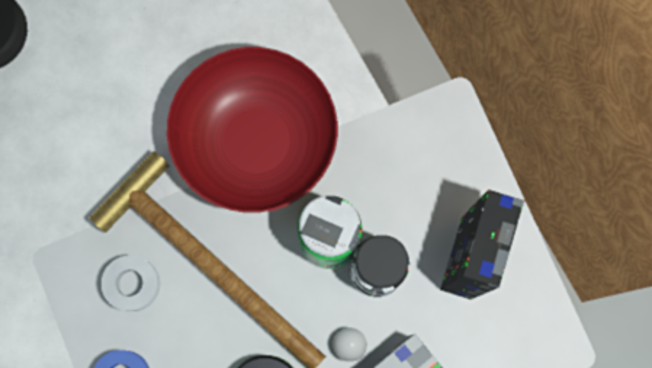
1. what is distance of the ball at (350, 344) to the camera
91.8 centimeters
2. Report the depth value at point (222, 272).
95.0 centimeters
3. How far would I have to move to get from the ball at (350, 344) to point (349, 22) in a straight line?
99.7 centimeters
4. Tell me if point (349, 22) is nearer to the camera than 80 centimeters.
No
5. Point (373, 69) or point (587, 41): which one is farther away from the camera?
Point (373, 69)
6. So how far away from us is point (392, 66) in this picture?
174.7 centimeters
